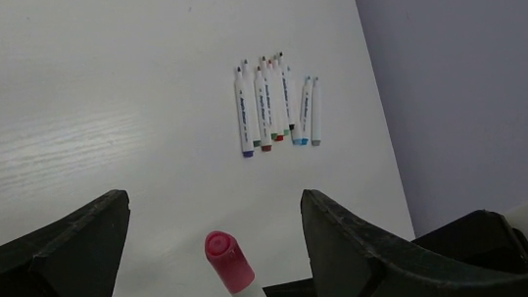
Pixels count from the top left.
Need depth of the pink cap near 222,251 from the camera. The camera is 13.9 cm from the pink cap near 222,251.
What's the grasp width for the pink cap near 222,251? Probably around 1.2 cm.
